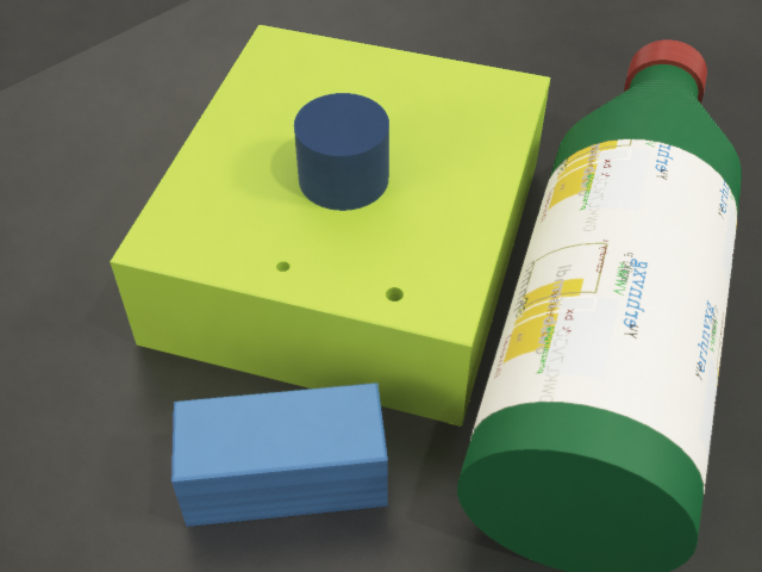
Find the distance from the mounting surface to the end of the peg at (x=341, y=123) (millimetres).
24
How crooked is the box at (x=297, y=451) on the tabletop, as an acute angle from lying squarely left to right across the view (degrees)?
6
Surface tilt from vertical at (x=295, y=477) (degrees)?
0
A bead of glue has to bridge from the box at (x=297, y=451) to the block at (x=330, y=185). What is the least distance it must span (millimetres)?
10
